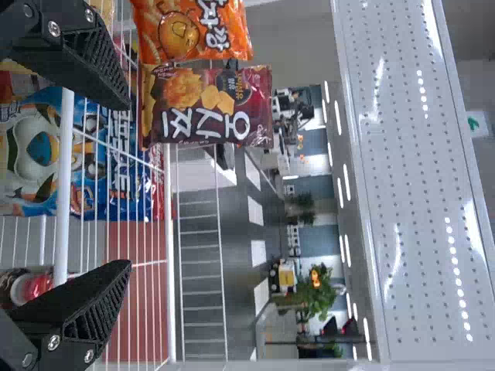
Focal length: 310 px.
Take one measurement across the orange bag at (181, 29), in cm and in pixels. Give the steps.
Real size ≈ 20.9 cm
Edge pixels: (138, 32), (246, 27)
Size in the image = sqrt((246 - 138)^2 + (32 - 27)^2) = 108 px
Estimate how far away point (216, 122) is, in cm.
52.0
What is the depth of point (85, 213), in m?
0.51
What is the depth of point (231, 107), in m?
0.53
